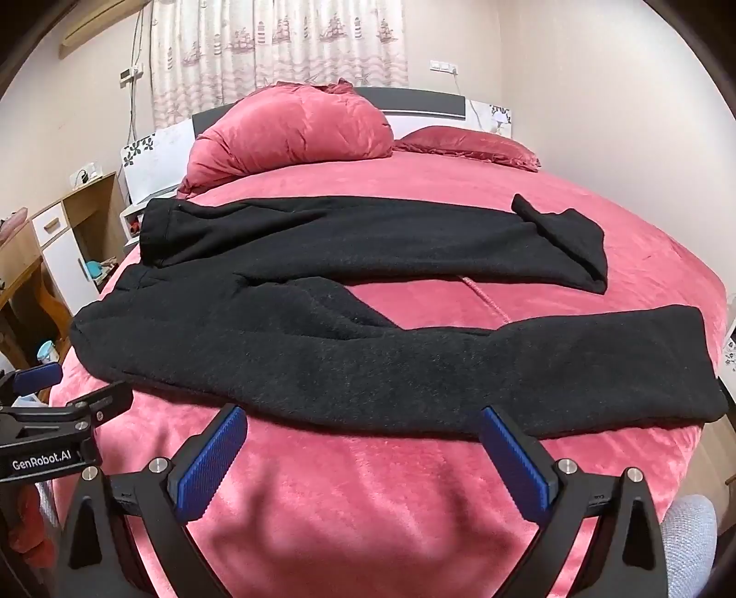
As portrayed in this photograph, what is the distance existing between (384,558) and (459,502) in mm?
55

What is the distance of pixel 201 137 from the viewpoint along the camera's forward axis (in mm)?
772

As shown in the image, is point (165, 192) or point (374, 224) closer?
point (374, 224)

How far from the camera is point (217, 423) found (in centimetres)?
9.0

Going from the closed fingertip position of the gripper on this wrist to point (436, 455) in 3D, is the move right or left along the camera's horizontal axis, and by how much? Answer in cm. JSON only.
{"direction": "right", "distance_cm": 4.6}

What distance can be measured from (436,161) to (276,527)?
1.088 m

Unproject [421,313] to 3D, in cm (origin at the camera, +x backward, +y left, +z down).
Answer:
(-24.4, -5.3, -0.5)

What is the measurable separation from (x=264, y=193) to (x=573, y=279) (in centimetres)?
65.1

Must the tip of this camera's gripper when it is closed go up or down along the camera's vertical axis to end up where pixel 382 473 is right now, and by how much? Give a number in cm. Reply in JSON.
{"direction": "down", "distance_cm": 5.8}

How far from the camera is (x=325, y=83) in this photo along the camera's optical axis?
128.3 cm

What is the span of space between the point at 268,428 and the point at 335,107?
1.151 m

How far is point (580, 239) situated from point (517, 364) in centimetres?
36.2

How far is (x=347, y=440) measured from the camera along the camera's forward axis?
0.554 ft

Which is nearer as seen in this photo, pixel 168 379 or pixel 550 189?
pixel 168 379

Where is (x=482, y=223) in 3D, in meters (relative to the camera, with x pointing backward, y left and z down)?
(-0.375, -0.181, -0.142)

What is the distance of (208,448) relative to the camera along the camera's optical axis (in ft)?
0.247

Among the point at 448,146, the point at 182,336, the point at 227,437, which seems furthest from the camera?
the point at 448,146

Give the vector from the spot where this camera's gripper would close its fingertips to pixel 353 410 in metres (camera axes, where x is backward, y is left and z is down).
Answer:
(-0.033, 0.006, 0.018)

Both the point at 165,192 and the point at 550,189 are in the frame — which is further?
the point at 165,192

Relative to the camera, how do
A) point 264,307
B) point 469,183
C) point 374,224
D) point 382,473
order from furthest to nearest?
point 469,183 > point 374,224 > point 264,307 > point 382,473

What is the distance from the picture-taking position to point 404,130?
1571 millimetres

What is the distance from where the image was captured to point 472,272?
27.6 cm

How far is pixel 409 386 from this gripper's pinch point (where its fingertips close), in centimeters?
4.5

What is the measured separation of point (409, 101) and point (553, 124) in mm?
1111

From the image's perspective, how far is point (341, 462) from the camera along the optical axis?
15.8 centimetres

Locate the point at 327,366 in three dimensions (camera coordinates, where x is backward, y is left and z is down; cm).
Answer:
(-17.6, 2.2, 3.0)

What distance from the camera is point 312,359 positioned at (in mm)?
182
